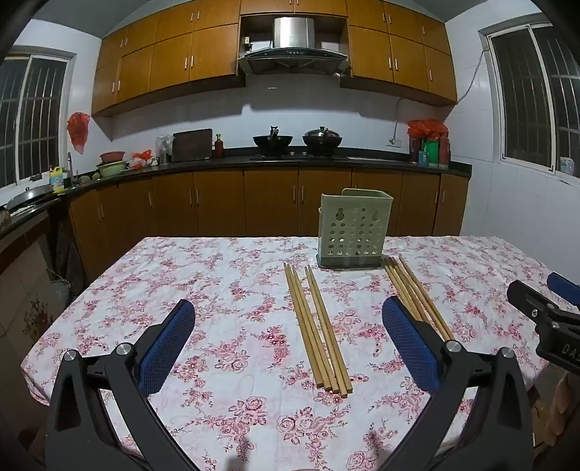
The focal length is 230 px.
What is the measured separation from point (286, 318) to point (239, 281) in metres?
0.123

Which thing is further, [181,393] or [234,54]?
[234,54]

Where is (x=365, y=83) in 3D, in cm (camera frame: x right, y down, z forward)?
(65.4, -131.1, 154.3)

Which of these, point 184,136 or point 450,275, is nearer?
point 450,275

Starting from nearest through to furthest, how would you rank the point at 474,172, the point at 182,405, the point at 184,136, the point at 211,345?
the point at 182,405, the point at 211,345, the point at 474,172, the point at 184,136

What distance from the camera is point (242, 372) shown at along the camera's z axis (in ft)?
0.683

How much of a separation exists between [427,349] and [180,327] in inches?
4.39

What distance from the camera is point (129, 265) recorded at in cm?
40.3

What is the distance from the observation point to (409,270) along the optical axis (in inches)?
16.03

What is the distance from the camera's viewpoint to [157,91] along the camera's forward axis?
140.6 cm

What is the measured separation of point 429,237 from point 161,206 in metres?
1.717

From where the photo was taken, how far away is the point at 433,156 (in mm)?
1743

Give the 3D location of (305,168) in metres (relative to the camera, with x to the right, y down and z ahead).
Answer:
(0.104, -0.453, 1.479)

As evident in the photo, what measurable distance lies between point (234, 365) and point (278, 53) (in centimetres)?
182.0

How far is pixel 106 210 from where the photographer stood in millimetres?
1327

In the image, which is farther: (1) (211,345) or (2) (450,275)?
(2) (450,275)

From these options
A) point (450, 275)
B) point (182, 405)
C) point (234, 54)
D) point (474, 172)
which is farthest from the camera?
point (474, 172)

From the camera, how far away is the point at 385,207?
380mm

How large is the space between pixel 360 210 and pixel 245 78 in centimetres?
196.7

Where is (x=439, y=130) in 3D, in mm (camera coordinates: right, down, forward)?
(1442, -1008, 1651)

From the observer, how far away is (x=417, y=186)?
1.526 metres

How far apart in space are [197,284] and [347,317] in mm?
252

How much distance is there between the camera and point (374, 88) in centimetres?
164.1
